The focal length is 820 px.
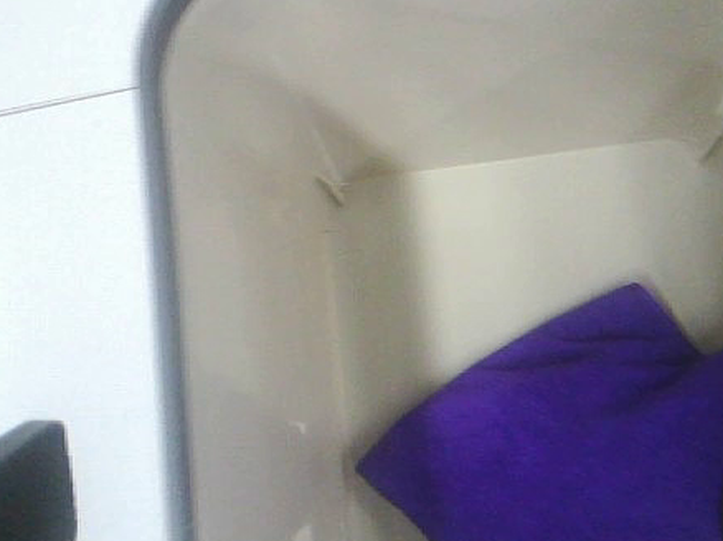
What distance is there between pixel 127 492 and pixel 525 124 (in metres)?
0.281

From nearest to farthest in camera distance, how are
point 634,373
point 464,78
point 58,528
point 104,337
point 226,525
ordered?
point 58,528 → point 226,525 → point 464,78 → point 634,373 → point 104,337

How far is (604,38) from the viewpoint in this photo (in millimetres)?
332

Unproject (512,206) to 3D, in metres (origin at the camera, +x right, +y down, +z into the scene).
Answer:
(0.083, -0.035, 0.449)

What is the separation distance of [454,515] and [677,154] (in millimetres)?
227

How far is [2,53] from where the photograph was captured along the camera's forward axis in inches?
19.85

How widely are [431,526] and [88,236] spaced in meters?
0.248

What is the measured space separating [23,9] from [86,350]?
0.703ft

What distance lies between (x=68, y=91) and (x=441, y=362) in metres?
0.271

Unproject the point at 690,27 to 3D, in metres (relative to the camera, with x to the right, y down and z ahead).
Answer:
(0.132, -0.098, 0.328)

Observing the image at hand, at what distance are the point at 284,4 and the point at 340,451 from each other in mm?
231

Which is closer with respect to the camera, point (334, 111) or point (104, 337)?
point (334, 111)

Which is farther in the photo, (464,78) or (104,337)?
(104,337)

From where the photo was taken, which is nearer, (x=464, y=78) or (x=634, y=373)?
(x=464, y=78)

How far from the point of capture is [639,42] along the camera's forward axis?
1.108 ft

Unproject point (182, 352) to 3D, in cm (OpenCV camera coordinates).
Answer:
(-5.2, 2.4, 24.1)

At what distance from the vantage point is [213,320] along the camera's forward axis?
267mm

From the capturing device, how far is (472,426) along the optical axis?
0.405 metres

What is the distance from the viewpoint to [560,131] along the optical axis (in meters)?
0.421

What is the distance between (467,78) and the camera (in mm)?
355

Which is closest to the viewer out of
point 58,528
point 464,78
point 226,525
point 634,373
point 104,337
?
point 58,528

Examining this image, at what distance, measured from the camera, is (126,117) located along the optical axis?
488 millimetres

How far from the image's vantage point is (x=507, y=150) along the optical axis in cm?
44.1
